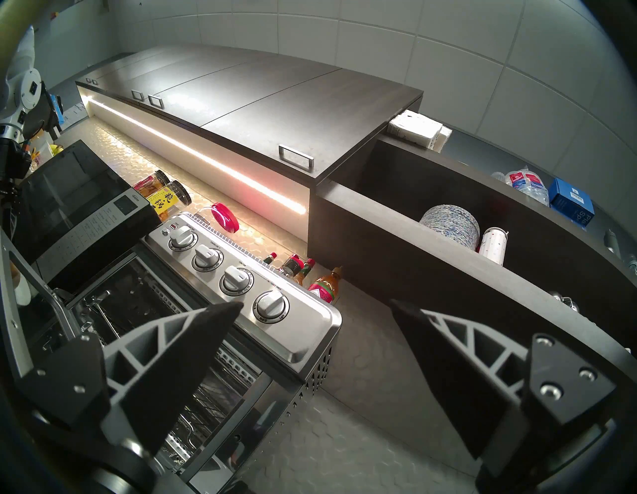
How far from the camera would you say the spot at pixel (404, 212) is (millimeters)? No need to be exact. Digits only.
947

which one closer to camera, the spot at pixel (330, 33) or the spot at pixel (267, 316)?
spot at pixel (267, 316)

Work out whether the spot at pixel (257, 340) or the spot at pixel (173, 84) is the more distant one.
spot at pixel (173, 84)

Is the spot at pixel (249, 420) less than 160 millimetres from the camera? Reply YES or NO.
NO.

